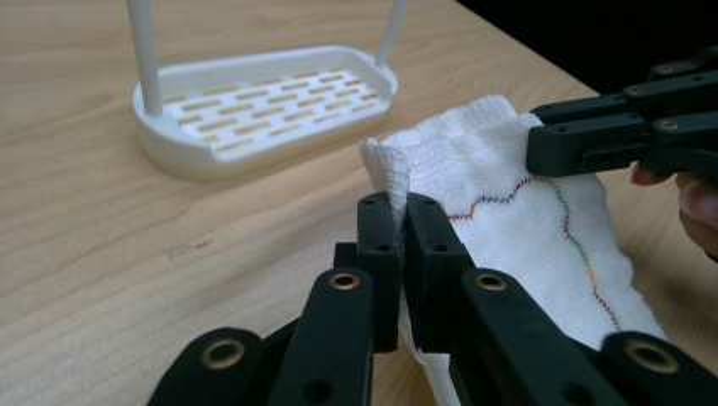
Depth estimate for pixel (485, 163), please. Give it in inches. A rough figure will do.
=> Estimated at 6 inches.
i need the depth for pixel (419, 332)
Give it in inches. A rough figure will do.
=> The depth is 3 inches.
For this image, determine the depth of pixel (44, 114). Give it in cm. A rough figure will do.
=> Maybe 19 centimeters.
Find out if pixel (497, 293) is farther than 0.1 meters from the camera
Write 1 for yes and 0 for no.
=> 0
